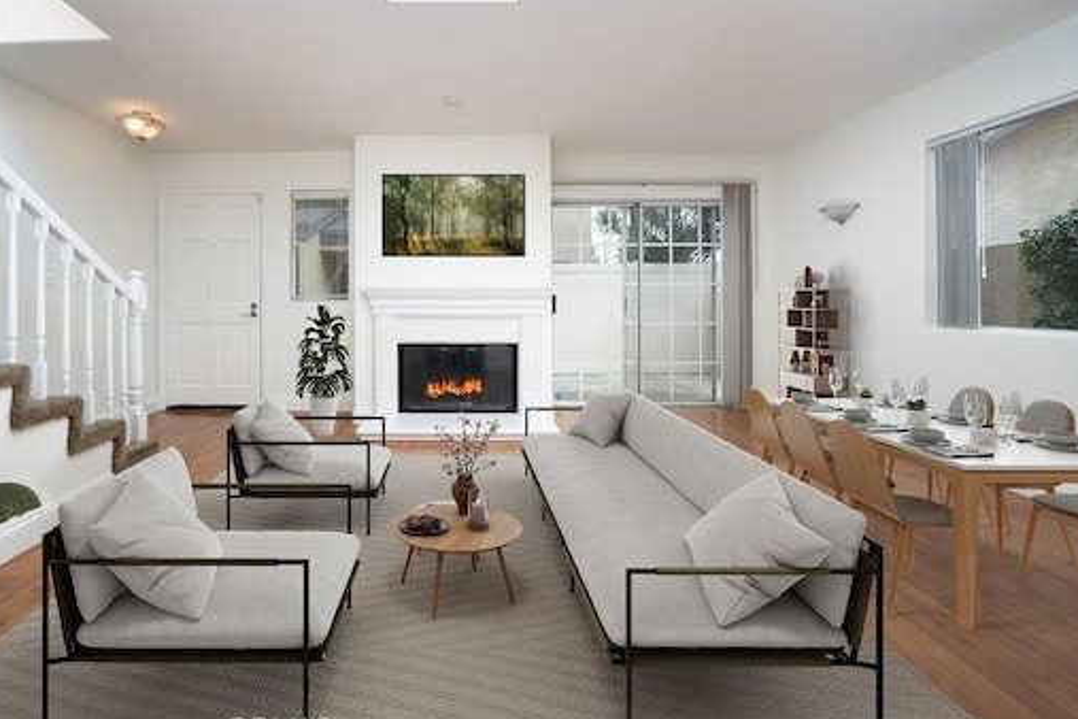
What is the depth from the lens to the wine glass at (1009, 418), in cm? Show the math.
Edges: (1014, 390), (1004, 437)
True span parallel to the image plane ≈ 21.6 cm
Span in pixels = √((1014 − 1004)² + (437 − 390)²) = 48 px
Focal length ≈ 670 px
Depth = focal length × true span / span in pixels = 670 × 21.6 / 48 = 301.5 cm
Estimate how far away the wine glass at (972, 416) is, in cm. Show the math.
Edges: (969, 392), (978, 446)
True span parallel to the image plane ≈ 23.1 cm
Span in pixels = √((978 − 969)² + (446 − 392)²) = 55 px
Depth = focal length × true span / span in pixels = 670 × 23.1 / 55 = 281.4 cm
